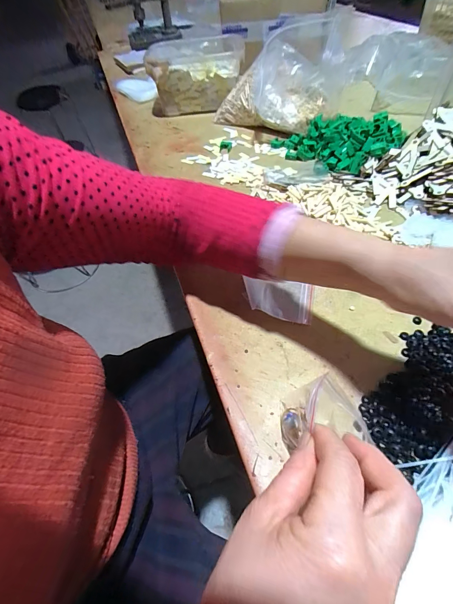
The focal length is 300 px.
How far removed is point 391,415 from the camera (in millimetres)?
281

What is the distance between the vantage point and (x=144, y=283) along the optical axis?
1.32m

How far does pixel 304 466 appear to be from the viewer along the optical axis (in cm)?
17.4

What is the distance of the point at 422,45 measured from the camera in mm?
696

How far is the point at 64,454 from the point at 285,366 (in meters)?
0.22

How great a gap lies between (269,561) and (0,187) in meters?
0.26

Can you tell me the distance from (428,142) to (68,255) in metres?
0.57

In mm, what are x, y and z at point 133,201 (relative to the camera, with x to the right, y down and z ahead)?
(-85, -91, 272)

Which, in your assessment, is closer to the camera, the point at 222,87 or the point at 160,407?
the point at 160,407

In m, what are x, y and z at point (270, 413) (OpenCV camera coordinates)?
(0.045, 0.113, 0.303)

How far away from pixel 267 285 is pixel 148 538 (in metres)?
0.35

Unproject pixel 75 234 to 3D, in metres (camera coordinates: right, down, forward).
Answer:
(-0.126, -0.057, 0.250)

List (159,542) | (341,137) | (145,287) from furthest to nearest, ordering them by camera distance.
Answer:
(145,287)
(341,137)
(159,542)

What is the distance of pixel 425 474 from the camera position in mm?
253

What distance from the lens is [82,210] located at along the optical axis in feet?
0.79

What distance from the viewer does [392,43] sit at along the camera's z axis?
754 millimetres

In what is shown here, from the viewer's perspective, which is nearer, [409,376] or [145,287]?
[409,376]

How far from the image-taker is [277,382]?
0.32 meters

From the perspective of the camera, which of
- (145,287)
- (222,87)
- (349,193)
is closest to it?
(349,193)

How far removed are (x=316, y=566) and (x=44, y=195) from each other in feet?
0.89

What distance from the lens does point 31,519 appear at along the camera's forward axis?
0.21 meters

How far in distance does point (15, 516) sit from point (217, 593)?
0.508 ft
